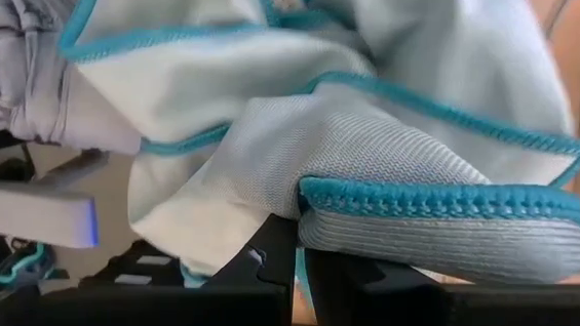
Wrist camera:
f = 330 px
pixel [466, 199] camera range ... 7.2 centimetres
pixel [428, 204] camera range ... 7.3 centimetres
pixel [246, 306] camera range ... 3.4 centimetres
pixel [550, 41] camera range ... 19.5 centimetres
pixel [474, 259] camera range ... 7.2 centimetres
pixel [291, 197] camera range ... 9.0 centimetres
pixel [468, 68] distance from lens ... 12.0 centimetres
